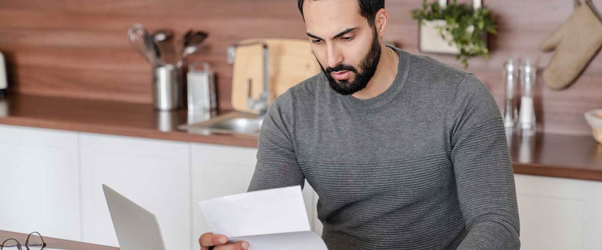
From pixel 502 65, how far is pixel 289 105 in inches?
47.0

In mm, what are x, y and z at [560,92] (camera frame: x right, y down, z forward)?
(919, -116, 2559)

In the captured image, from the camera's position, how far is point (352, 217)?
5.44 feet

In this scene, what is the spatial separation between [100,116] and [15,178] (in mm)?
445

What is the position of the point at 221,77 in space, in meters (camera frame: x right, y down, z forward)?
(-0.35, -0.21, 3.13)

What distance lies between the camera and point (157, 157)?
2664 mm

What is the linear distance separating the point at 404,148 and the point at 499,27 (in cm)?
120

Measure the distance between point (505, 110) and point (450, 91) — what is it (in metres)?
1.10

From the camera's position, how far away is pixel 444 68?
1610 millimetres

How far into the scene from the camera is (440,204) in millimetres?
1612

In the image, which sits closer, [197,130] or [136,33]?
[197,130]

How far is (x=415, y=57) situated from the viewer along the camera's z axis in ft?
5.39

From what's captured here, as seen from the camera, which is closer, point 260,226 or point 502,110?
point 260,226

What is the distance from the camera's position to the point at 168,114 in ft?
9.88

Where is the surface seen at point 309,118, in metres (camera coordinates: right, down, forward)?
(0.02, -0.02, 1.68)

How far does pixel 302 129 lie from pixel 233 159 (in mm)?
915

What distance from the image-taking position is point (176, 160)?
2639 millimetres

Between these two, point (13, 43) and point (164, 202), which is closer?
point (164, 202)

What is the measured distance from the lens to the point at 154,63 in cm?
313

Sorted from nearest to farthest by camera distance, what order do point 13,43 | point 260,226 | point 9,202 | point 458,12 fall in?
point 260,226 < point 458,12 < point 9,202 < point 13,43

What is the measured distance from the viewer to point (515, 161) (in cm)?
215

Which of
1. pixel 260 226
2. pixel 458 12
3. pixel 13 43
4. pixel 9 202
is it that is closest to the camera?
pixel 260 226

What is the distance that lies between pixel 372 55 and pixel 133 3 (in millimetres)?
1977
